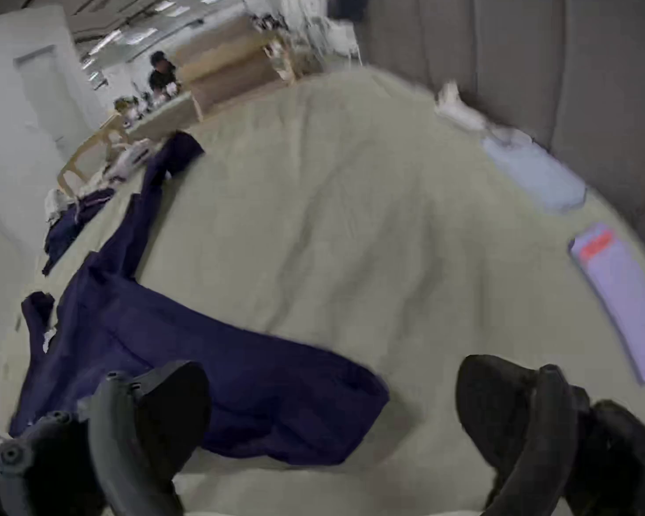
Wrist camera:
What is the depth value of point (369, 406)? 14.5 centimeters.
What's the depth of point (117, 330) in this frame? 23.3 centimeters.
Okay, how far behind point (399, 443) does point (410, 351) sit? 3.2 centimeters.
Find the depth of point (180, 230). 33.5 centimeters.
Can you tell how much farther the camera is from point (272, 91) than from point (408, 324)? 42.8 centimeters.
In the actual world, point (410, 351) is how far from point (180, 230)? 34.0 centimeters.
